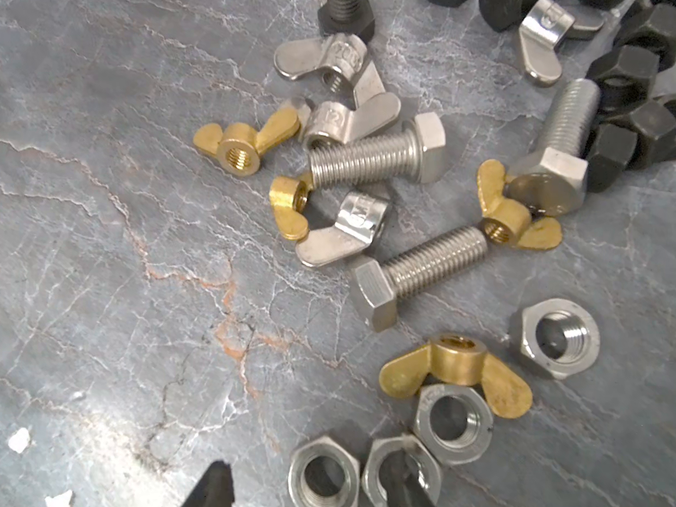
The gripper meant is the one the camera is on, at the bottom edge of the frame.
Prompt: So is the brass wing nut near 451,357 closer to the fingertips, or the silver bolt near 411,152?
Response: the brass wing nut

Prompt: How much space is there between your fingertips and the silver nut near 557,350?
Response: 4 in

